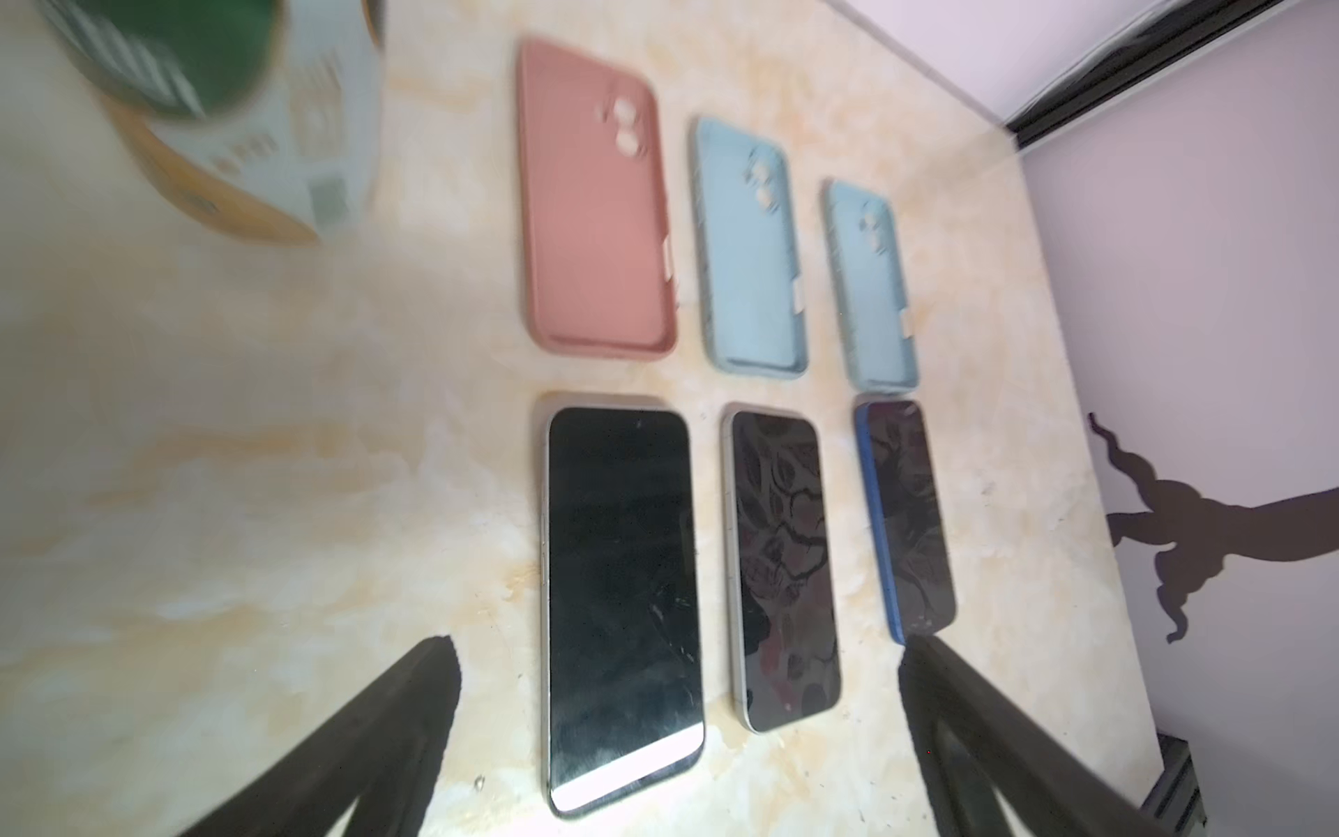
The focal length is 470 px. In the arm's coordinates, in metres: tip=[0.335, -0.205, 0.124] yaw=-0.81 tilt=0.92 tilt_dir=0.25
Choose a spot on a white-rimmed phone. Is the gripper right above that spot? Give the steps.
White-rimmed phone: at (783, 620)
Spot straight below the gripper: (525, 613)
Error right in the picture ≈ 0.132 m
Error up in the picture ≈ -0.011 m
Picture right, in the arm's axes = (cos(yaw), sin(yaw)) = (cos(-0.81), sin(-0.81)) = (0.689, -0.724)
Picture up, in the arm's axes = (-sin(yaw), cos(yaw)) = (0.724, 0.689)
Move = error right * picture right + error up * picture up = 0.132 * (0.689, -0.724) + (-0.011) * (0.724, 0.689) = (0.083, -0.103) m
New position = tip + move = (0.335, -0.205) + (0.083, -0.103) = (0.418, -0.308) m
Distance to move = sqrt(0.083^2 + (-0.103)^2) = 0.132 m
Lined up (within 0.02 m)? 0.132 >= 0.02, so no
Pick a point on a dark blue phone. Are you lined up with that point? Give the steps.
Dark blue phone: at (918, 600)
Spot straight below the gripper: (525, 613)
Error right in the picture ≈ 0.256 m
Error up in the picture ≈ -0.009 m, after correcting for the viewing angle (in raw pixels, the point is above the landing spot)
Picture right, in the arm's axes = (cos(yaw), sin(yaw)) = (cos(-0.81), sin(-0.81)) = (0.689, -0.724)
Picture up, in the arm's axes = (-sin(yaw), cos(yaw)) = (0.724, 0.689)
Move = error right * picture right + error up * picture up = 0.256 * (0.689, -0.724) + (-0.009) * (0.724, 0.689) = (0.170, -0.192) m
New position = tip + move = (0.335, -0.205) + (0.170, -0.192) = (0.505, -0.397) m
Distance to move = sqrt(0.170^2 + (-0.192)^2) = 0.256 m
Lined up (within 0.02 m)? 0.256 >= 0.02, so no
